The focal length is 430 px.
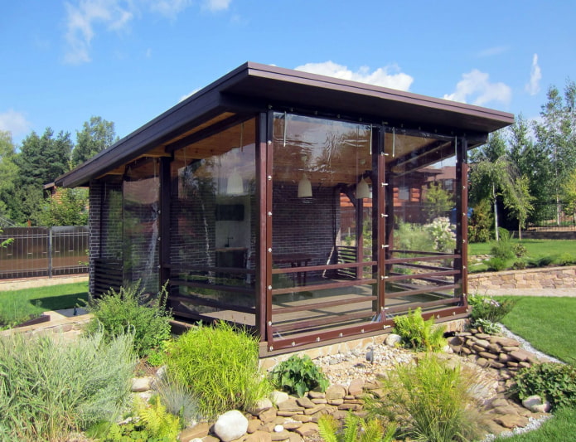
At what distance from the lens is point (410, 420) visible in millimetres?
3180

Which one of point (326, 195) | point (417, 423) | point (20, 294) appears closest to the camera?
point (417, 423)

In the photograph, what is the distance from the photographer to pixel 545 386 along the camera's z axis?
3725 mm

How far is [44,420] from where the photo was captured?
3105mm

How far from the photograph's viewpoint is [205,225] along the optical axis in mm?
6039

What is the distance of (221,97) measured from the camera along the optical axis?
13.9 feet

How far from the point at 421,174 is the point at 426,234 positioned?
869 mm

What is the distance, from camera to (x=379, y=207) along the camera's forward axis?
5.40m

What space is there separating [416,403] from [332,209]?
462 cm

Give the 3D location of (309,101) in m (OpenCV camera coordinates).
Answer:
(0.24, -1.30, 4.66)

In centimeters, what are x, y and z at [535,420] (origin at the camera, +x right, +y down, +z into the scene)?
(200, 160, 344)

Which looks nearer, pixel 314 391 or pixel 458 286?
pixel 314 391

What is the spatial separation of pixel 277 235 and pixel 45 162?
3572 cm

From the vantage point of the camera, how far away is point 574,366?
152 inches

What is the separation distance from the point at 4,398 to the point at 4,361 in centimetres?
33

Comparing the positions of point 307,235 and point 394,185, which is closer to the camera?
point 394,185

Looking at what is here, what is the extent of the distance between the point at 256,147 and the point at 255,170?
0.27m

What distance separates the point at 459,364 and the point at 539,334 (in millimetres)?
2857

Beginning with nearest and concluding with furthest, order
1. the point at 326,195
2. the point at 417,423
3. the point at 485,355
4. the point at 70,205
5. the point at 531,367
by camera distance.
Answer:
1. the point at 417,423
2. the point at 531,367
3. the point at 485,355
4. the point at 326,195
5. the point at 70,205

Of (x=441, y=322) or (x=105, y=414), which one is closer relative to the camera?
(x=105, y=414)

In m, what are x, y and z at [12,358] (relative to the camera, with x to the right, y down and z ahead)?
(-2.13, 1.07, 3.30)

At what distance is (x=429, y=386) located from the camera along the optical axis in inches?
120

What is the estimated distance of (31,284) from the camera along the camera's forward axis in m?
12.3
